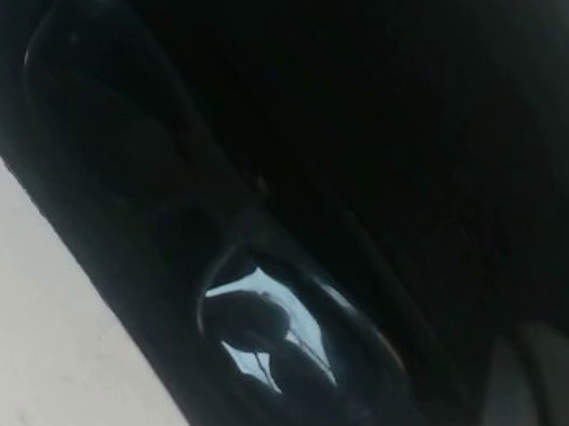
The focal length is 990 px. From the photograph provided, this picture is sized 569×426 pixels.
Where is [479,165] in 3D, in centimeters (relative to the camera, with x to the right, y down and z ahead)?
(4.7, -1.1, 24.5)

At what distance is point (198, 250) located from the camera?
244 mm

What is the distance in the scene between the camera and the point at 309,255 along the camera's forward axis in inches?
9.62

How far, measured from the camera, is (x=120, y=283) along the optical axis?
0.800 ft

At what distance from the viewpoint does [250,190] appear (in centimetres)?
24.3

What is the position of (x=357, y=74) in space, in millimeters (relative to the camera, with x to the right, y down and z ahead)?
(17, -33, 242)

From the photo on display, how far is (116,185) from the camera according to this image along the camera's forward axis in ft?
0.797

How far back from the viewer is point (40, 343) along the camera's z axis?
274mm

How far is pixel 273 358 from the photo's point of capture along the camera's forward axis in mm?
245

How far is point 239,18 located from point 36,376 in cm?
11.5

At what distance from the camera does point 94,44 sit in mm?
239

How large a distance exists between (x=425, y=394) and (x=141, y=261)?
0.252 feet

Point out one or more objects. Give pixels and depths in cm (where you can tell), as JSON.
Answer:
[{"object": "glasses", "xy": [215, 230]}, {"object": "case", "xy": [411, 51], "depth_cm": 24.2}]

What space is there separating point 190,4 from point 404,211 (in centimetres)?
7.2
